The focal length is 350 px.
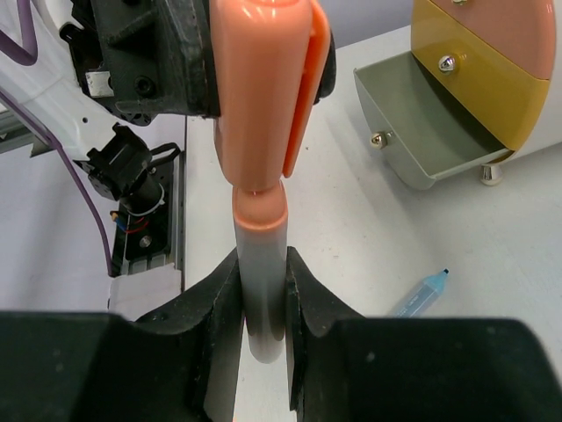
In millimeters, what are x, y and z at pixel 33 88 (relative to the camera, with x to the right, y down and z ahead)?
(-265, -137, 364)

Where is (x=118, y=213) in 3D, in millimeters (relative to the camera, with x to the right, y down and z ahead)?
(-258, -5, 544)

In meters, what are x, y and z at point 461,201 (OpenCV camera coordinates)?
(0.226, -0.018, 0.429)

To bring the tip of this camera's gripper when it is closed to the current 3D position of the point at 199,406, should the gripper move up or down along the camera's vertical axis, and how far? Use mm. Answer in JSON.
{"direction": "down", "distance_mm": 21}

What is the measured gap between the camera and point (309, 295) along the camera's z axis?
90 millimetres

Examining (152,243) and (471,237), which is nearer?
(471,237)

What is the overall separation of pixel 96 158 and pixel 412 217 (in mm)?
402

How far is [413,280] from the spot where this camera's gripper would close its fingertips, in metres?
0.291

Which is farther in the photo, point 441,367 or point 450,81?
point 450,81

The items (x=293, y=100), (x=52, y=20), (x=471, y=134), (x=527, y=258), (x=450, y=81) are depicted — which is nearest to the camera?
(x=293, y=100)

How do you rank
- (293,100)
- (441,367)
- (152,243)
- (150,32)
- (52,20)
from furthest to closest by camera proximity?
1. (152,243)
2. (52,20)
3. (150,32)
4. (293,100)
5. (441,367)

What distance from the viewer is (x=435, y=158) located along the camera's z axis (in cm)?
45.1

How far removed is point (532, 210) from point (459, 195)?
79 mm

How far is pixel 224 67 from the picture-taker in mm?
62

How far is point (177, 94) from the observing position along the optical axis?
0.268ft

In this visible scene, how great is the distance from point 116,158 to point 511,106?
1.468 ft

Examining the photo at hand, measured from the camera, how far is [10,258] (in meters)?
0.587

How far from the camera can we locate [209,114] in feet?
0.227

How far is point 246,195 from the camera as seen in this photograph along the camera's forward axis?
83 mm

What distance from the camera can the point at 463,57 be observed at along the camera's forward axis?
35.9cm

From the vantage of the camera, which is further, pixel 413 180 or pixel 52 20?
pixel 413 180

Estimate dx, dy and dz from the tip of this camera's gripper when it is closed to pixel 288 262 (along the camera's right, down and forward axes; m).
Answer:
(0.009, -0.001, -0.030)

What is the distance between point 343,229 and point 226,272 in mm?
355

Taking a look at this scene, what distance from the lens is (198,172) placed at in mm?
584

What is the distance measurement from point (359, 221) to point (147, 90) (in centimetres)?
36.8

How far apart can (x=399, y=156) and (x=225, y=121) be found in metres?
0.379

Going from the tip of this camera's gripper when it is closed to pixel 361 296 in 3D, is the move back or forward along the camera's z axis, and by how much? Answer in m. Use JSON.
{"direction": "forward", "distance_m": 0.244}
